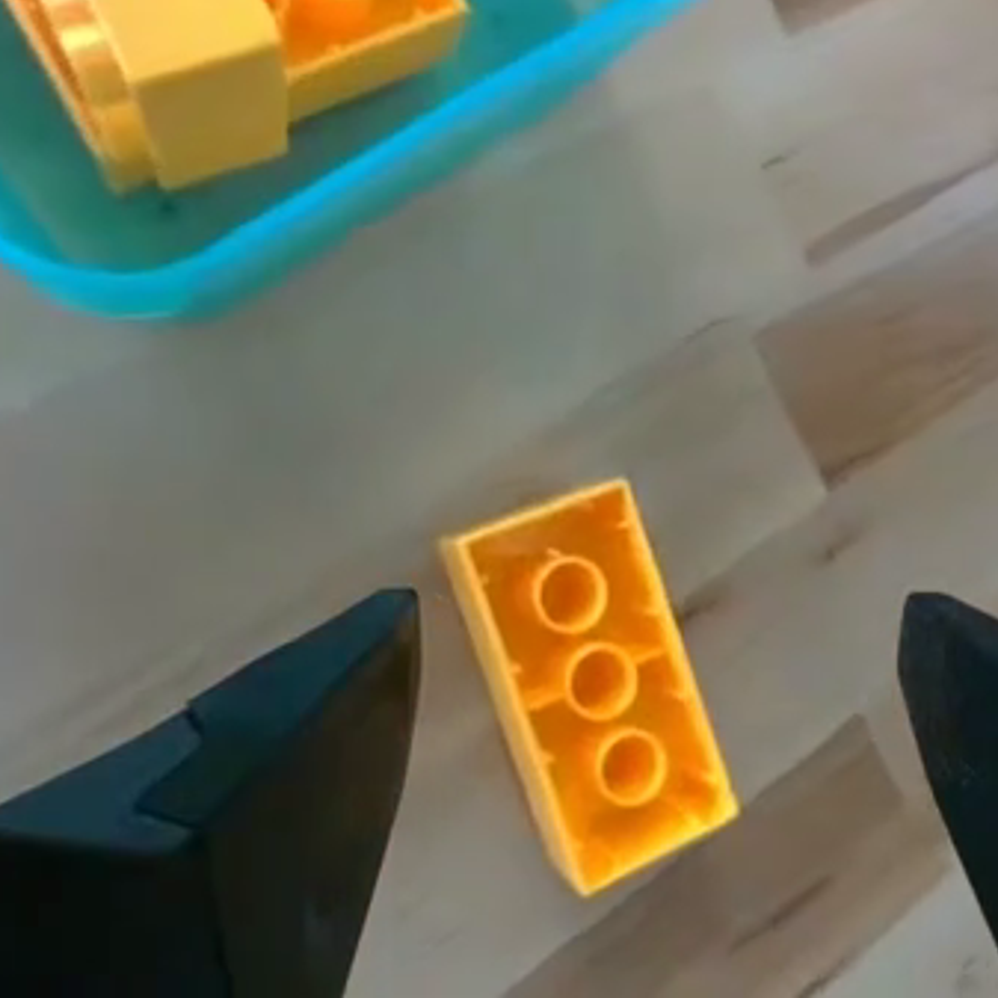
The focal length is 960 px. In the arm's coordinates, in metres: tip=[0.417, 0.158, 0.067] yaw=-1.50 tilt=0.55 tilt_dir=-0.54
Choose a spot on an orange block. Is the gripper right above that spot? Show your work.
Orange block: at (555, 570)
Going straight down, the gripper lands at: (535, 617)
Gap right in the image ≈ 0.004 m
Gap up in the image ≈ 0.008 m
Image right, in the arm's axes = (cos(yaw), sin(yaw)) = (cos(-1.50), sin(-1.50)) = (0.071, -0.997)
Image up, in the arm's axes = (-sin(yaw), cos(yaw)) = (0.997, 0.071)
Move = gap right × image right + gap up × image up = 0.004 × (0.071, -0.997) + 0.008 × (0.997, 0.071) = (0.008, -0.003) m
New position = tip + move = (0.417, 0.158) + (0.008, -0.003) = (0.425, 0.155) m
Distance to move = √(0.008² + (-0.003)²) = 0.009 m
Lined up (within 0.02 m)? 0.009 < 0.02, so yes
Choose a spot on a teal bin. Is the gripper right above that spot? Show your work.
Teal bin: at (324, 188)
Going straight down, the gripper lands at: (535, 617)
Gap right in the image ≈ -0.039 m
Gap up in the image ≈ 0.052 m
Image right, in the arm's axes = (cos(yaw), sin(yaw)) = (cos(-1.50), sin(-1.50)) = (0.071, -0.997)
Image up, in the arm's axes = (-sin(yaw), cos(yaw)) = (0.997, 0.071)
Move = gap right × image right + gap up × image up = -0.039 × (0.071, -0.997) + 0.052 × (0.997, 0.071) = (0.049, 0.043) m
New position = tip + move = (0.417, 0.158) + (0.049, 0.043) = (0.466, 0.201) m
Distance to move = √(0.049² + 0.043²) = 0.065 m
Lined up (within 0.02 m)? 0.065 ≥ 0.02, so no
